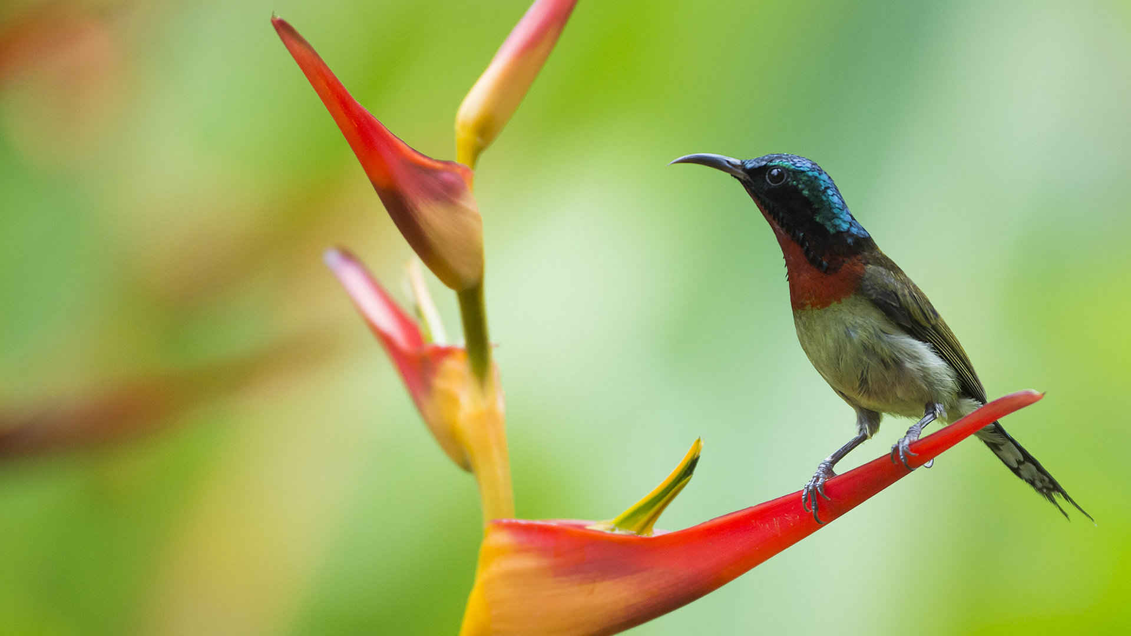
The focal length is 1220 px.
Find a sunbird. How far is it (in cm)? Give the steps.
Position in the image: (865, 320)
Edges: (713, 154), (1062, 514)
Apparent size = sqrt((1062 - 713)**2 + (514 - 154)**2) = 501 px
Physical size ~ 8.9 cm
Depth = focal length * physical size / apparent size = 1220 * 8.9 / 501 = 21.7 cm
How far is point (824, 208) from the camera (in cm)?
20.9
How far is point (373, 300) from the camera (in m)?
0.231
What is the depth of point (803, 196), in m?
0.206
